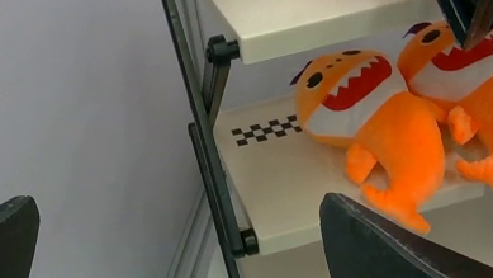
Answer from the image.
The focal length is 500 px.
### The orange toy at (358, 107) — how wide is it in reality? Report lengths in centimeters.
around 10.0 cm

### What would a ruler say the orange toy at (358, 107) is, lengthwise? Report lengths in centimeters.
around 18.8 cm

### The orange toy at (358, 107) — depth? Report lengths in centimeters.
around 49.7 cm

